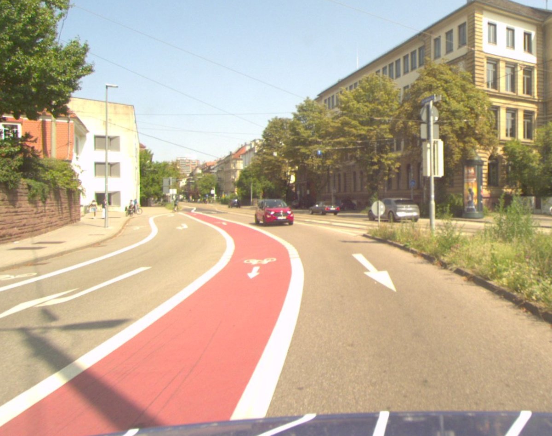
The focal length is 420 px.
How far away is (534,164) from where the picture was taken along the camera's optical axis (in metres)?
34.1

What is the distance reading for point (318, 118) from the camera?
189ft

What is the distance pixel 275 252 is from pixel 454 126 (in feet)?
63.5

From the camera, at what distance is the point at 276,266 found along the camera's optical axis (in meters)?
11.1

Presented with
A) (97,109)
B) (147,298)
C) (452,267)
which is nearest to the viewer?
(452,267)

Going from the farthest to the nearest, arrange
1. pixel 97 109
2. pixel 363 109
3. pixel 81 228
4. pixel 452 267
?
pixel 97 109 > pixel 363 109 > pixel 81 228 > pixel 452 267

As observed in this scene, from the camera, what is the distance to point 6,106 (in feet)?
70.5

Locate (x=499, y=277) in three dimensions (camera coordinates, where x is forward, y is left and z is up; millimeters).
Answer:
(6074, -3587, -969)

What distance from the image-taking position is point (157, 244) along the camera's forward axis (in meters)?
19.3

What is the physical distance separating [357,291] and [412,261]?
3656 millimetres

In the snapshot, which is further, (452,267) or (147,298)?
(147,298)

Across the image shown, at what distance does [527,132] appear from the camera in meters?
36.8

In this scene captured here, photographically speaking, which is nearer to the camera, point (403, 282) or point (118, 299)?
point (403, 282)

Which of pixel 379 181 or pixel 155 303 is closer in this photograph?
pixel 155 303

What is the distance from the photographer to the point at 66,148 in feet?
120

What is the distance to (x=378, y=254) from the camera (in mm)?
12376

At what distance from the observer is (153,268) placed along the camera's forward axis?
40.6 ft

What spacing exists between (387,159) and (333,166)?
14643mm

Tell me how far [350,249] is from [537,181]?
27643 mm

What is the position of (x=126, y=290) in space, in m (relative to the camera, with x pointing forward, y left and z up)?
(9.65, 2.80, -1.45)

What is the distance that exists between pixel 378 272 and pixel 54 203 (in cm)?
2199

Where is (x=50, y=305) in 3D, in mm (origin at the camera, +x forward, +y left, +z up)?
(8646, 3674, -1509)

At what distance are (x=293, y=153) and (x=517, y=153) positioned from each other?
31.5 m
